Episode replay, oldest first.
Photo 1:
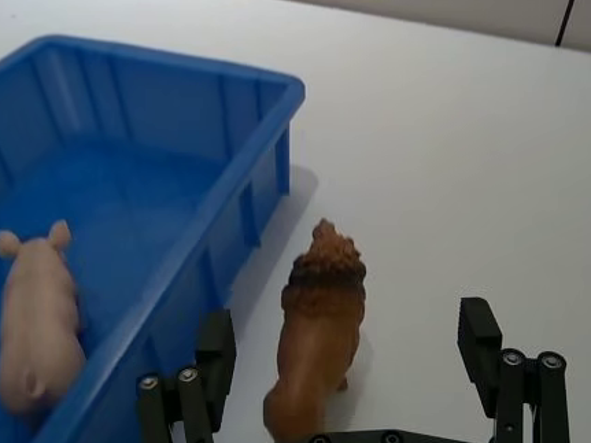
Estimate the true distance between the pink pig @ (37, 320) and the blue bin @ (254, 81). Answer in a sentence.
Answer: That's roughly 166 millimetres.
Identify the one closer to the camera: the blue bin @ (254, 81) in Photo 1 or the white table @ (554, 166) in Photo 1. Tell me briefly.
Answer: The blue bin.
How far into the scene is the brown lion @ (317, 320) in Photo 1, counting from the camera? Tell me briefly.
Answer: Roughly 209 millimetres from the viewpoint.
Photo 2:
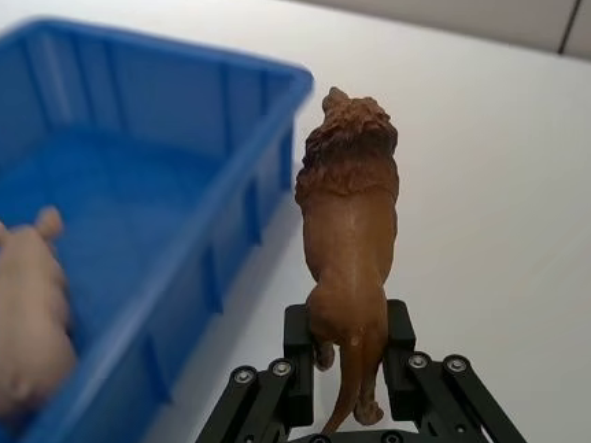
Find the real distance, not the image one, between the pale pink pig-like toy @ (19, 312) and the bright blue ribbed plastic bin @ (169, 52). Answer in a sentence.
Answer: It comes to 167 millimetres.
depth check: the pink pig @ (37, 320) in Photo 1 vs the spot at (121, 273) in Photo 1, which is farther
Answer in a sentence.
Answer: The spot at (121, 273) in Photo 1 is further away.
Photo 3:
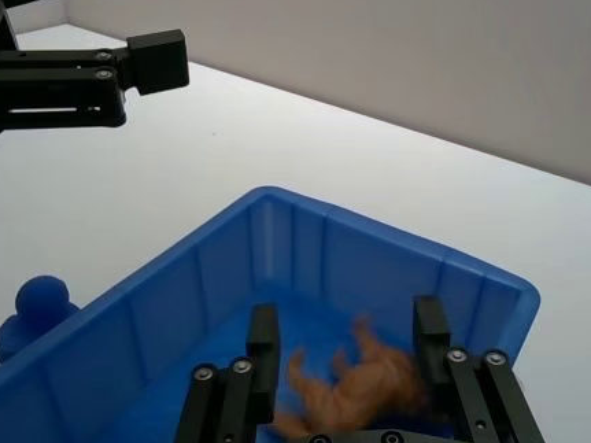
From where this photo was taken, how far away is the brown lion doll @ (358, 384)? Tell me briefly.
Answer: Looks like 248 millimetres.
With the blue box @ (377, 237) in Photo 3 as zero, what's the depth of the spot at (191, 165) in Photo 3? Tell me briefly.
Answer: Close to 205 millimetres.
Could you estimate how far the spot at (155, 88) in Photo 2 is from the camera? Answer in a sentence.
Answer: The camera is 322 millimetres from the spot at (155, 88) in Photo 2.
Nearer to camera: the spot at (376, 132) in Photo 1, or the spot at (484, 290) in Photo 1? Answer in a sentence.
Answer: The spot at (484, 290) in Photo 1 is nearer the lens.
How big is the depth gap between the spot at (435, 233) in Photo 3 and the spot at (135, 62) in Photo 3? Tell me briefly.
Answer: Approximately 245 millimetres.
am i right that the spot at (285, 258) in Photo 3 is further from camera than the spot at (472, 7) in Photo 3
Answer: No.
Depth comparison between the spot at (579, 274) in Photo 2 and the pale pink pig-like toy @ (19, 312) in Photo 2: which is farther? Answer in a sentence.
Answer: The spot at (579, 274) in Photo 2 is deeper.
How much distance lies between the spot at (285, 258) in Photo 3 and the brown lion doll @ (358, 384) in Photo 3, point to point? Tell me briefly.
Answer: About 124 millimetres.
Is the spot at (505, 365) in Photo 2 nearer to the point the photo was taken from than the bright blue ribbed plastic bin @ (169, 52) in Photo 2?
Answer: Yes.
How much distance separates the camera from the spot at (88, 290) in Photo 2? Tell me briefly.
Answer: Looks like 269 millimetres.
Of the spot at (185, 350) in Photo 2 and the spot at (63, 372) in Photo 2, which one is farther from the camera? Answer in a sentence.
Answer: That would be the spot at (185, 350) in Photo 2.
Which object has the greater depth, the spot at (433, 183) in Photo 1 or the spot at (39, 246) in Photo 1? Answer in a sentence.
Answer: The spot at (433, 183) in Photo 1 lies farther out.
